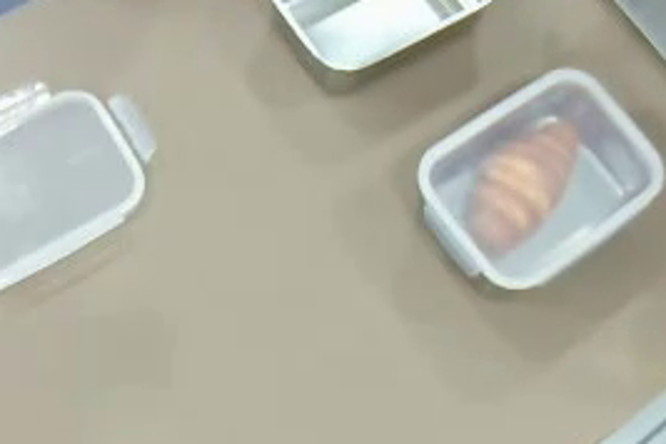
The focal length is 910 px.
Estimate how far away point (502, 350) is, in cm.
69.9
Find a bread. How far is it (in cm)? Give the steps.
Location: (522, 180)
Edge pixels: (494, 154), (550, 210)
Span in pixels = √((550 − 494)² + (210 − 154)²) = 79 px
True span ≈ 6.5 cm
Depth = focal length × true span ÷ span in pixels = 910 × 6.5 ÷ 79 = 74.9 cm
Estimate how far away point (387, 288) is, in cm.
71.5
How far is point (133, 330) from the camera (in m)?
0.705
